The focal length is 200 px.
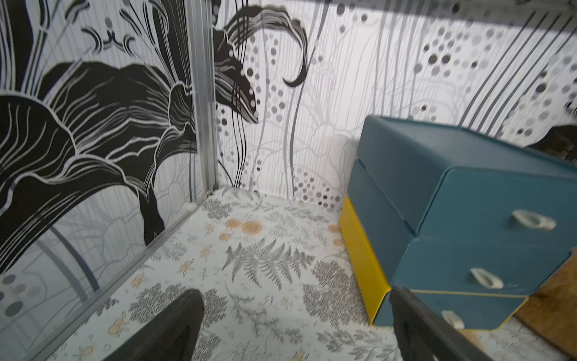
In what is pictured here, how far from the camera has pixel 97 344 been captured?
8.50 inches

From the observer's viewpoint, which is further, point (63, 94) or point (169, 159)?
point (169, 159)

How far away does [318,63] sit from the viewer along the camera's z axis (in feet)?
1.322

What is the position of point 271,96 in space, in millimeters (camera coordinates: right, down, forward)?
(-44, -176, 449)

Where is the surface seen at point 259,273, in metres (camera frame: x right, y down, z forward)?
(-0.050, 0.133, 0.313)

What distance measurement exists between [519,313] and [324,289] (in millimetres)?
302

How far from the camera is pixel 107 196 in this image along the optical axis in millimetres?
303

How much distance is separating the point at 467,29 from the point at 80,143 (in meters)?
0.613

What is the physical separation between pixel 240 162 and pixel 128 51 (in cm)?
29.0

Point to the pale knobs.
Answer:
[533,220]

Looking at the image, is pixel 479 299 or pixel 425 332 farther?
pixel 479 299

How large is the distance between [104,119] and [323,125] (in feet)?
1.231

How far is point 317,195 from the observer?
0.519 meters

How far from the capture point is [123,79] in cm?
28.6

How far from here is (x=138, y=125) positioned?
325 millimetres

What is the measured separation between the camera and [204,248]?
1.107ft

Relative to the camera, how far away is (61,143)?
235 millimetres

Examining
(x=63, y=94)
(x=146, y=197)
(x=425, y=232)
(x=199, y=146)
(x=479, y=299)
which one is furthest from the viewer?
(x=199, y=146)
